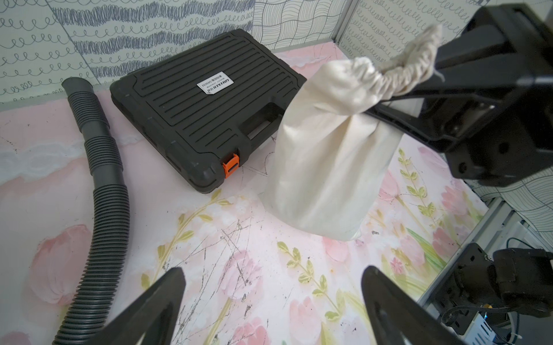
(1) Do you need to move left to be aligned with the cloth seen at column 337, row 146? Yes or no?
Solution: no
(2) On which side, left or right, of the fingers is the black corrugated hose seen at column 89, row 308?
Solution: left
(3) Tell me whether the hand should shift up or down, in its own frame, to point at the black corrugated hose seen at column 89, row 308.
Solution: down
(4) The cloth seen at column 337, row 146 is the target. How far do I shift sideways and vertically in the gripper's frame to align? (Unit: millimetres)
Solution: right: 56 and up: 27
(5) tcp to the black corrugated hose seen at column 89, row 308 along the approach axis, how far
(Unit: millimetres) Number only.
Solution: 87
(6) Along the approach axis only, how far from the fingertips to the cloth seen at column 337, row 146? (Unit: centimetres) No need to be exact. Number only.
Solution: 10
